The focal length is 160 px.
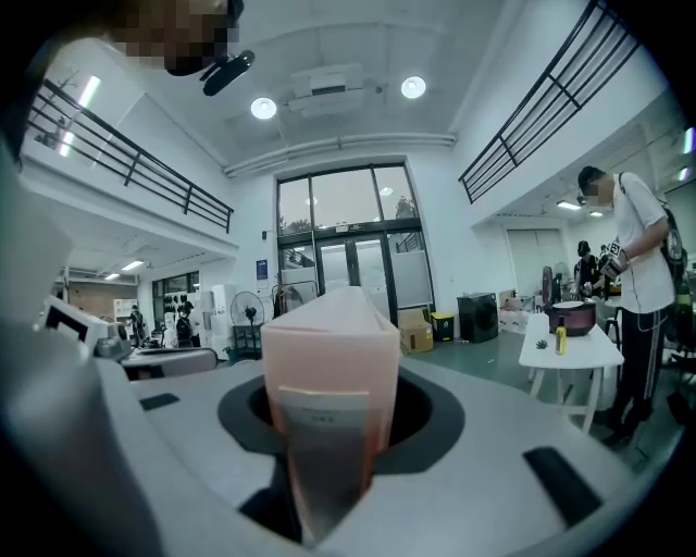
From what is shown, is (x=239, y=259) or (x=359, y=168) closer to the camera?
(x=239, y=259)

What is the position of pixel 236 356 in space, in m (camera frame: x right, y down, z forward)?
(-2.223, 1.634, 2.726)

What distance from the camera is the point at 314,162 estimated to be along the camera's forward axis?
3441mm

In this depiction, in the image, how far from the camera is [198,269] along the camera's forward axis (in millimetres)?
3447

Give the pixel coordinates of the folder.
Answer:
[326,349]

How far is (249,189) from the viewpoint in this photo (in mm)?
3509

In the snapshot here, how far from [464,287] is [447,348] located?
4.526 feet

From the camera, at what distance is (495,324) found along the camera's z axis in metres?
2.241

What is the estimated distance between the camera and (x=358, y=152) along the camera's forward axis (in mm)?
3392

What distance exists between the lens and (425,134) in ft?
9.527

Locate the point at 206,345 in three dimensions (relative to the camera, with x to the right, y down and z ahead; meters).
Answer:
(-3.122, 1.559, 2.794)

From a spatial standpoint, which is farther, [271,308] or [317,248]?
[317,248]

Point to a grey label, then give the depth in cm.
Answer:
[315,409], 8.7 cm

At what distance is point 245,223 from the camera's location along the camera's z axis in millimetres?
3427

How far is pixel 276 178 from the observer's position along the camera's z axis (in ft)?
12.160

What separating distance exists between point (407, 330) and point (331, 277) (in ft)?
6.103

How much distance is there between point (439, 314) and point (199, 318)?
5077 millimetres

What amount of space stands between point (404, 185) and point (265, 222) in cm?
338.5
